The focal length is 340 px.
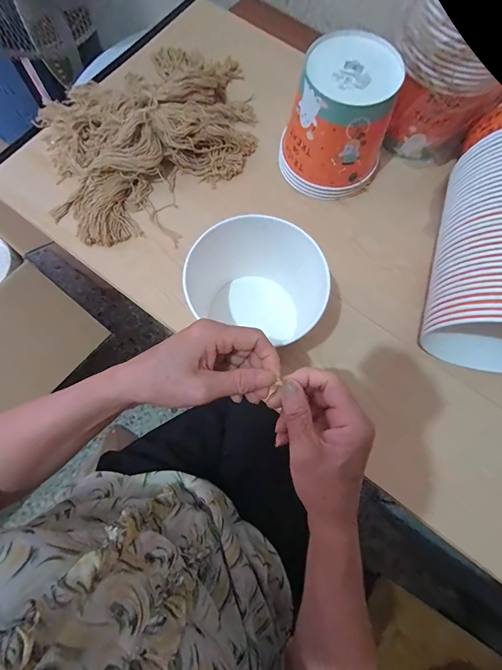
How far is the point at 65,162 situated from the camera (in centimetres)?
56.4

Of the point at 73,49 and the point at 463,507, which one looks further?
the point at 73,49

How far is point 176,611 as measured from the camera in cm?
26.7

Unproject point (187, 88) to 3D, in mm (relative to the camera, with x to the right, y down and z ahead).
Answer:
(-103, -402, 548)

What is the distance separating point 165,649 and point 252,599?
0.158 m

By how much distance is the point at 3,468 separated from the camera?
310mm

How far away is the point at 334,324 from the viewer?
49.9 centimetres

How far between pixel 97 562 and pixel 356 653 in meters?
0.221

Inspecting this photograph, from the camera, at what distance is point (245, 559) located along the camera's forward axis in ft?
1.241

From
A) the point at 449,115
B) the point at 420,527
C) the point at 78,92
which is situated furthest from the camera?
the point at 420,527

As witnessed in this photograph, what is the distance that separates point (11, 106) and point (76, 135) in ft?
3.209

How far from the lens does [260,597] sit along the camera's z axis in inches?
14.76

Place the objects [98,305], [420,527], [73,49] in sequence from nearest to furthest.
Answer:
[73,49]
[420,527]
[98,305]

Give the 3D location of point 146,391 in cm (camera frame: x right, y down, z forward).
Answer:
(-8.5, 4.6, 27.5)

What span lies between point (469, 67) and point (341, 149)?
17.3 cm

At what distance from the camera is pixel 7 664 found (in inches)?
7.49

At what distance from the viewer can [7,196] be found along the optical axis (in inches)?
21.99

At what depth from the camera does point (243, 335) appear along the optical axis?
0.296 meters

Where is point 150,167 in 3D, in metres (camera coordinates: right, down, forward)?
(-0.163, -0.271, 0.545)

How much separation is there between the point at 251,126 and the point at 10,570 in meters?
0.680

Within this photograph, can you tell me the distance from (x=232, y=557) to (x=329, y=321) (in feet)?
1.065

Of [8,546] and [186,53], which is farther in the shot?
[186,53]

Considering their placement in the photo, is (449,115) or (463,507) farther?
(449,115)
